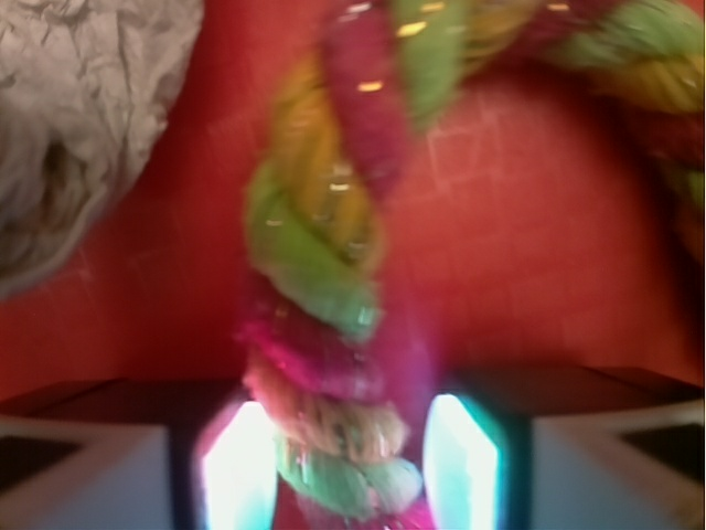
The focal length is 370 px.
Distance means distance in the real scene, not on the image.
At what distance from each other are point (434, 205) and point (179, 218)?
0.045 m

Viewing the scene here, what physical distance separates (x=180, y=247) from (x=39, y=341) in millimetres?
37

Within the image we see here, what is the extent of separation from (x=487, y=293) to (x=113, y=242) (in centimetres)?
6.9

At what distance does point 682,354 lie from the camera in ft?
0.223

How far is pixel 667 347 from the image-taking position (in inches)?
2.66

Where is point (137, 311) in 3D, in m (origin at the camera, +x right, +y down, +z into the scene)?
(-0.038, 0.008, 0.068)

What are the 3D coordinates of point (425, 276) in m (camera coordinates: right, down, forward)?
(0.016, 0.001, 0.065)

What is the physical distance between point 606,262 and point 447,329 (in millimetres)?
32

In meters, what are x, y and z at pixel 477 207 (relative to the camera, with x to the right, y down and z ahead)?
(0.025, -0.011, 0.063)

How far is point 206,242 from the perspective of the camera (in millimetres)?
65

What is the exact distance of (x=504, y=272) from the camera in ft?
0.214

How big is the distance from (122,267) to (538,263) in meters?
0.076

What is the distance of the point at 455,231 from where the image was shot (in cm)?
6.4

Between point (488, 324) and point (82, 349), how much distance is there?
7.9cm

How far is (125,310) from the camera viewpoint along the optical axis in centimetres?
6.8

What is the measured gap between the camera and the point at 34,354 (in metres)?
0.069

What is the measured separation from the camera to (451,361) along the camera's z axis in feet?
0.225

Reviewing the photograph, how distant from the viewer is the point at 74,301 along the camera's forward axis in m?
0.067
